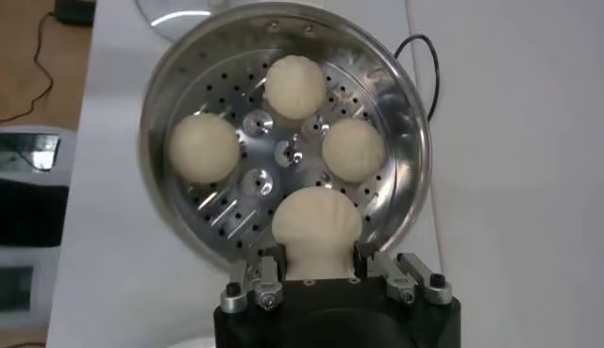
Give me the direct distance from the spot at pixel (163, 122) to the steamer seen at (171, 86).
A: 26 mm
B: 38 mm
B
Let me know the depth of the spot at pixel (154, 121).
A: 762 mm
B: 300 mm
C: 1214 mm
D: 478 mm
B
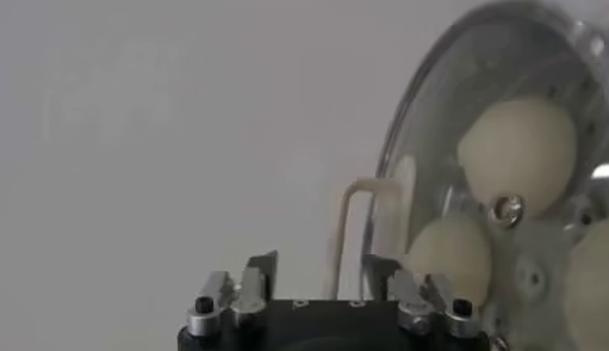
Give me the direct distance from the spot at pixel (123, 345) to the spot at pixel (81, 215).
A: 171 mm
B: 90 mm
A
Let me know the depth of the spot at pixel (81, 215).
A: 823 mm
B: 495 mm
B
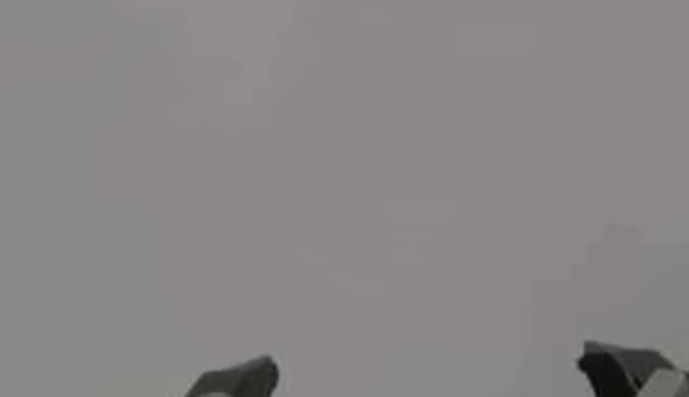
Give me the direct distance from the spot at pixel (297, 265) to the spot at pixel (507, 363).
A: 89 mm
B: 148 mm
B
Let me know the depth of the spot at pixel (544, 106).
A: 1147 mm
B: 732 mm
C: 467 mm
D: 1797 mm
C
